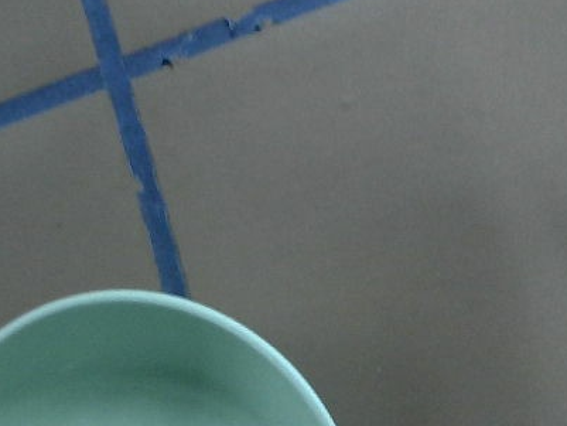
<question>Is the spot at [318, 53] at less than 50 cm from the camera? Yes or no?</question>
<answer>yes</answer>
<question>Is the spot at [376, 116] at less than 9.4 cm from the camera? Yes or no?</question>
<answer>no</answer>
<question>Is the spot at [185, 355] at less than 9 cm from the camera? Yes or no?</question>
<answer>no</answer>
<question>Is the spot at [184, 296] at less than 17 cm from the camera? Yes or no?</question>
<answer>no</answer>
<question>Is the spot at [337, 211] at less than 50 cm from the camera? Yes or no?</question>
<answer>yes</answer>
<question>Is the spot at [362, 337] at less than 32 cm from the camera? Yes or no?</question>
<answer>yes</answer>
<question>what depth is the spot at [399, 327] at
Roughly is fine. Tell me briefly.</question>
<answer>22 cm or so.</answer>
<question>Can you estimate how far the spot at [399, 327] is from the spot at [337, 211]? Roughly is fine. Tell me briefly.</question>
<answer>4 cm or so.</answer>
